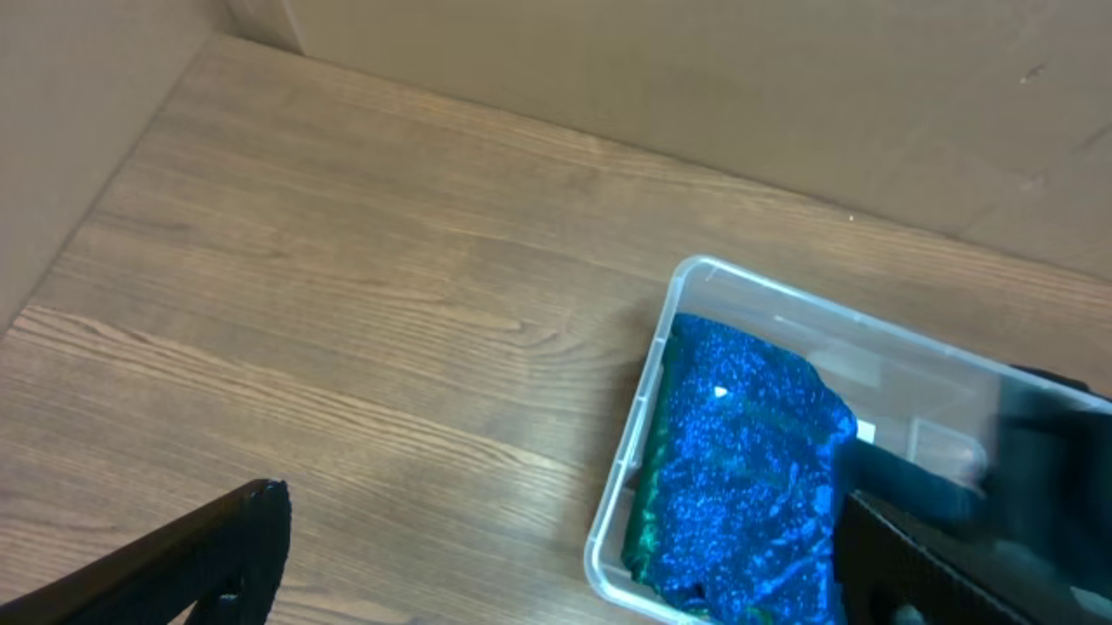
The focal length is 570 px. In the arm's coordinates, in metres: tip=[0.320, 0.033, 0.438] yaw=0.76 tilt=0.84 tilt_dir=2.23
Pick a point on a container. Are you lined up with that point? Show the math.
Container: at (628, 473)
Going straight down, the gripper lands at: (502, 534)
Gap right in the image ≈ 0.096 m
Gap up in the image ≈ 0.046 m
Image right, in the arm's axes = (cos(yaw), sin(yaw)) = (cos(0.76), sin(0.76)) = (0.725, 0.689)
Image up, in the arm's axes = (-sin(yaw), cos(yaw)) = (-0.689, 0.725)
Move = gap right × image right + gap up × image up = 0.096 × (0.725, 0.689) + 0.046 × (-0.689, 0.725) = (0.038, 0.099) m
Target = tip + move = (0.320, 0.033) + (0.038, 0.099) = (0.358, 0.132) m
Length of the move = √(0.038² + 0.099²) = 0.106 m
Lined up (within 0.02 m)? 0.106 ≥ 0.02, so no
